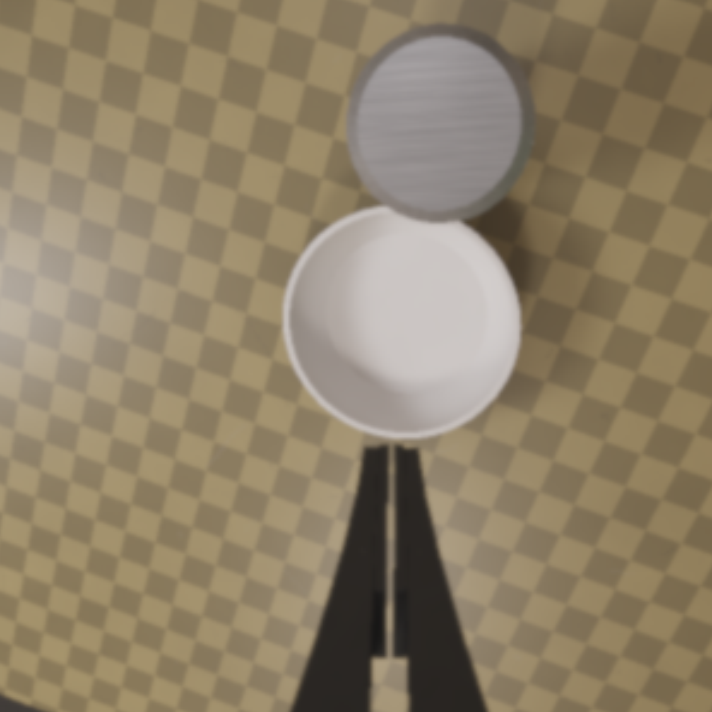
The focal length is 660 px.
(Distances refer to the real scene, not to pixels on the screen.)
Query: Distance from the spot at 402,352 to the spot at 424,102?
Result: about 17 cm
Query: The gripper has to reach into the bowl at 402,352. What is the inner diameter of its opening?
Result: about 11 cm
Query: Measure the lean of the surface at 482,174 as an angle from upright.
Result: about 89°
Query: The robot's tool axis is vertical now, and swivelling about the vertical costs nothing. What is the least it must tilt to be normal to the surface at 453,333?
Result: about 0°
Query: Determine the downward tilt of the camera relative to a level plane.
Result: about 70°
